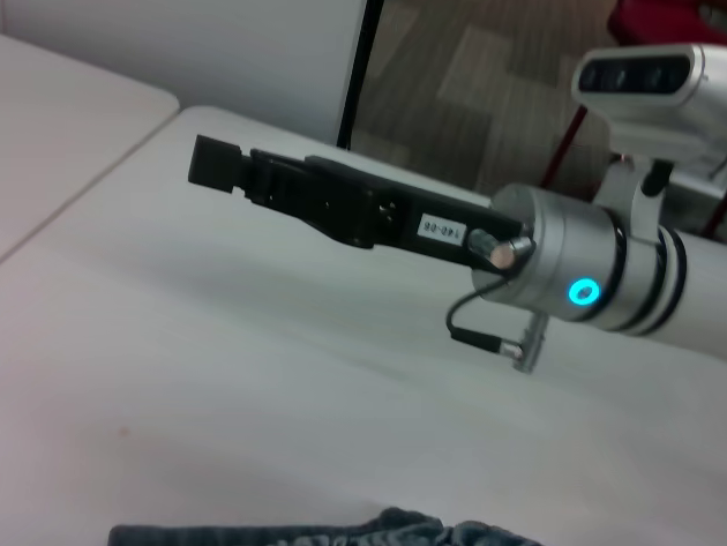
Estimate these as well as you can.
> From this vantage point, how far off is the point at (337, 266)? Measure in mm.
560 millimetres
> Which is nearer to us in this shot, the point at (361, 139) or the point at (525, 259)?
The point at (525, 259)
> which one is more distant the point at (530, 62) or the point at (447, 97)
The point at (530, 62)
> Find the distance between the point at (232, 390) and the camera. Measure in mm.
441 millimetres
